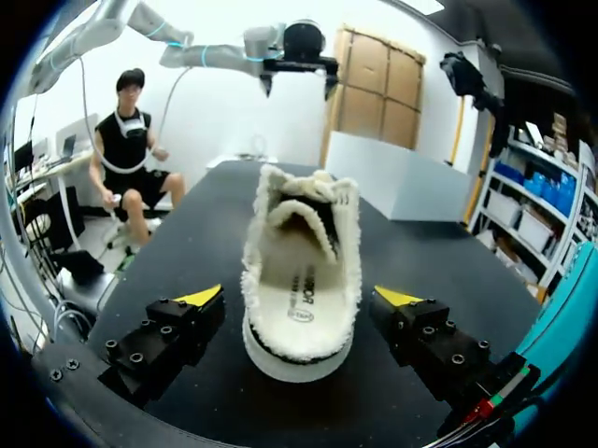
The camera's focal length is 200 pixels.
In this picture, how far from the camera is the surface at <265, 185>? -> I'd estimate 0.139 metres.
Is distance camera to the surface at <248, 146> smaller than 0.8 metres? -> No
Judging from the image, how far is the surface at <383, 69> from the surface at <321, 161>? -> Estimated: 0.947 metres.
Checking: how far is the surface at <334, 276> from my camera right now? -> Estimated at 0.153 metres.
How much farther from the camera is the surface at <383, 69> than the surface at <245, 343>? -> Estimated 0.992 metres.
